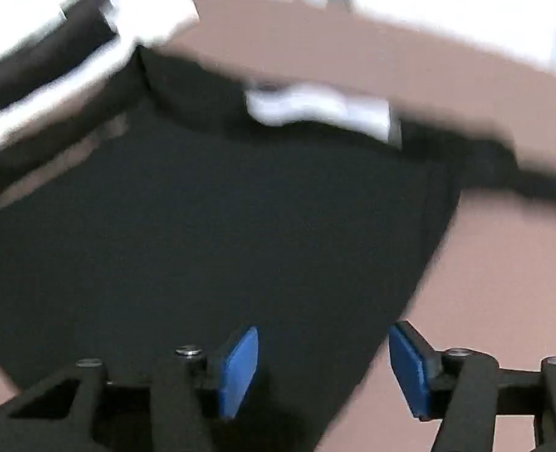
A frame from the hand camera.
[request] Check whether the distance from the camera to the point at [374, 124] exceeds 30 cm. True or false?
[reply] True
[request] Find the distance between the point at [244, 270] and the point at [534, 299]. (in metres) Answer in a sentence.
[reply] distance from the point at [244, 270] to the point at [534, 299] is roughly 0.241 m
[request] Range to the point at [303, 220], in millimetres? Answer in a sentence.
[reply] The point at [303, 220] has a depth from the camera of 400 mm.
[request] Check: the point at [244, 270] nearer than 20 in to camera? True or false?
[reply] True
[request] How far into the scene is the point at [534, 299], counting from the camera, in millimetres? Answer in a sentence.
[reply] The distance between the lens and the point at [534, 299] is 331 mm.
